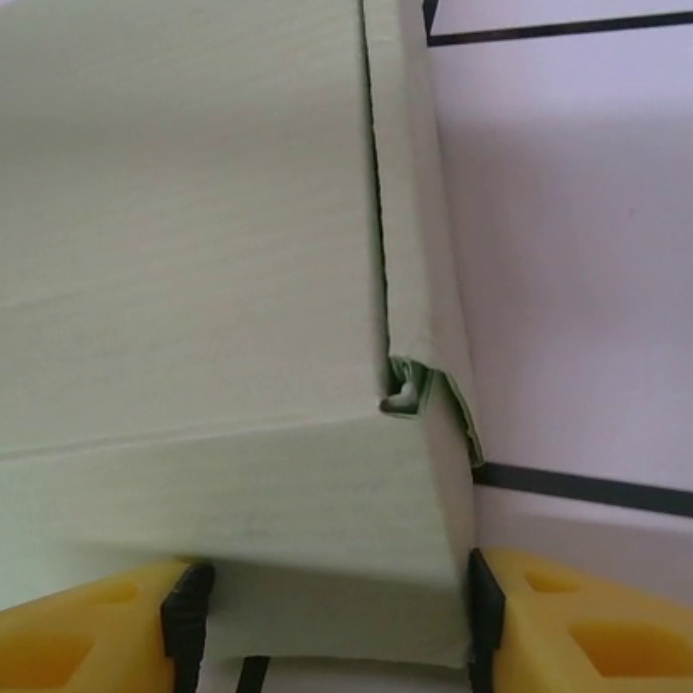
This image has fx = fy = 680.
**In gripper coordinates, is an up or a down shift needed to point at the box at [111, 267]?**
Up.

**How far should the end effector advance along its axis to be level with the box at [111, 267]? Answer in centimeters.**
2.7 cm.

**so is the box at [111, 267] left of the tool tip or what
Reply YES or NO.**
YES.

